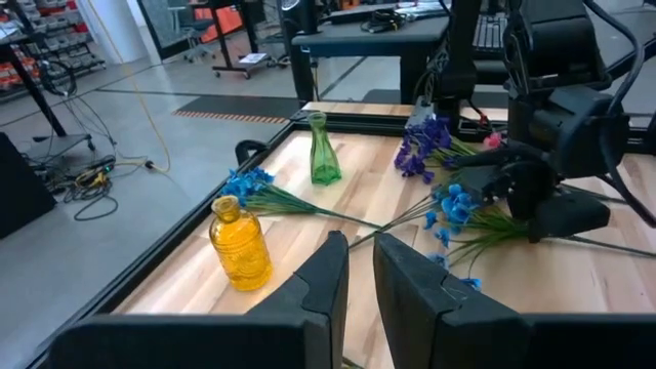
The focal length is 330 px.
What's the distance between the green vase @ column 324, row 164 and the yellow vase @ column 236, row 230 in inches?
10.2 inches
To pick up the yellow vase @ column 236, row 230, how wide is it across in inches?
2.3 inches
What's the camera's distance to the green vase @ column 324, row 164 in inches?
24.7 inches
